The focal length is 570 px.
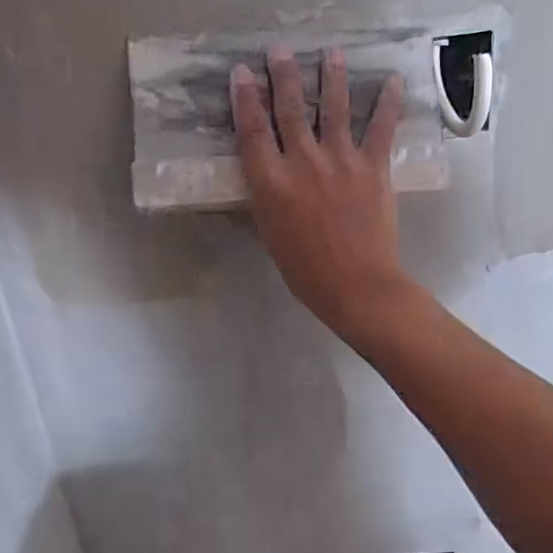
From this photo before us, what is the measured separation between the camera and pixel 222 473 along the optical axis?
1.758 ft

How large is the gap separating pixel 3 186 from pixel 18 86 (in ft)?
0.219

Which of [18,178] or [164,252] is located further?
[164,252]

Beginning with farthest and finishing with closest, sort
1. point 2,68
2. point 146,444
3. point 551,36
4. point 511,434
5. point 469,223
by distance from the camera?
point 146,444 > point 469,223 > point 551,36 > point 2,68 > point 511,434

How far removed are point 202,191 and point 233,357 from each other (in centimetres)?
18.3

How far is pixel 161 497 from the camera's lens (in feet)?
1.756

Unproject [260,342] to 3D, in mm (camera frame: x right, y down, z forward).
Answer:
(-14, 56, 480)

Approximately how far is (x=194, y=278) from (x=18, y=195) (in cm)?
13.9

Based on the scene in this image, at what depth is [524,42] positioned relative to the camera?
399 millimetres

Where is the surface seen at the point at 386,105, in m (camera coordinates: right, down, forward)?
(0.068, -0.106, 0.354)

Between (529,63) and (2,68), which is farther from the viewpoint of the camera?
(529,63)

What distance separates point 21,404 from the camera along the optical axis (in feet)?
1.409

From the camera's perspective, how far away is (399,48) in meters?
0.381

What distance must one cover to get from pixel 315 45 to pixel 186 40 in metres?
0.083

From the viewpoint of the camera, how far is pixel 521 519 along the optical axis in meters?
0.293

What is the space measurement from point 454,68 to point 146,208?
0.792ft

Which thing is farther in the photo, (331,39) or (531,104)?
(531,104)

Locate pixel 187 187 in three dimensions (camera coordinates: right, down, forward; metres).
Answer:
(-0.054, -0.054, 0.349)

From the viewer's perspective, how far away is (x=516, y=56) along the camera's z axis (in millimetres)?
402

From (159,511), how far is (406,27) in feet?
1.522

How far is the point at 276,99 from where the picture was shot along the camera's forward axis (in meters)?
0.359

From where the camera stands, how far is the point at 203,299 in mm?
460

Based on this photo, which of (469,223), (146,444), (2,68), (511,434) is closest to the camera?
(511,434)
